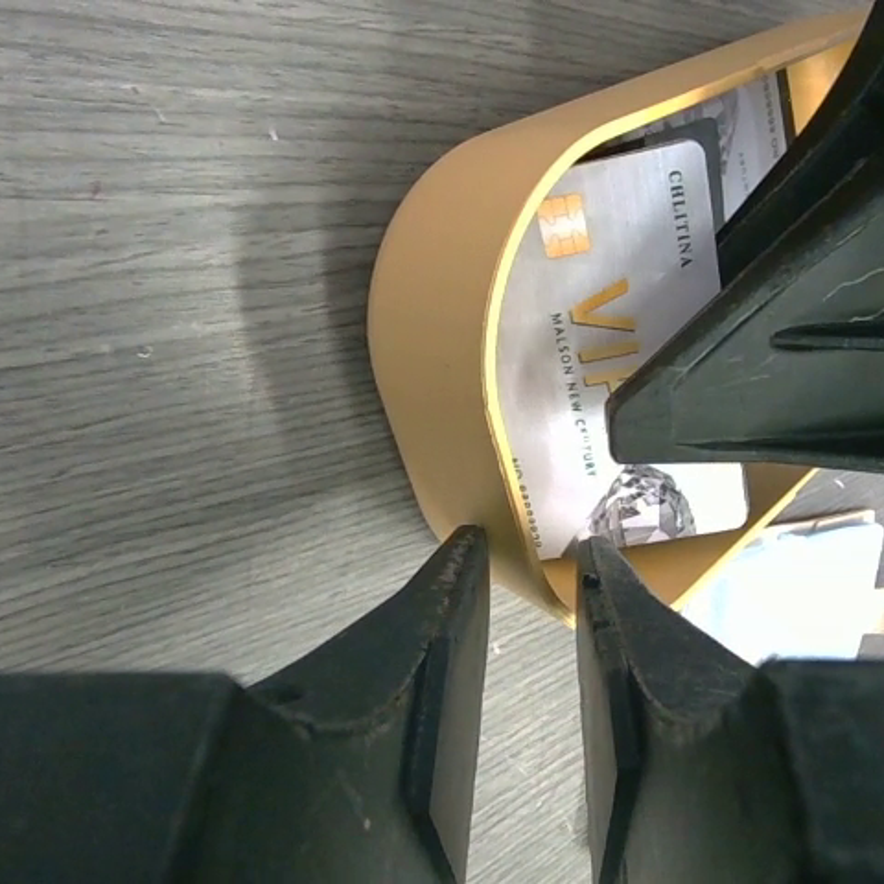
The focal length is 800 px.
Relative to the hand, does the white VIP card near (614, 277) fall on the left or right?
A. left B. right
B.
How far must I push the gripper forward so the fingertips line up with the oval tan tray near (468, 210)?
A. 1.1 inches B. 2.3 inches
A.
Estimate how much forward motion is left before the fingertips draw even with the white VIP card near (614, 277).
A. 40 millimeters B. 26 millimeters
A.
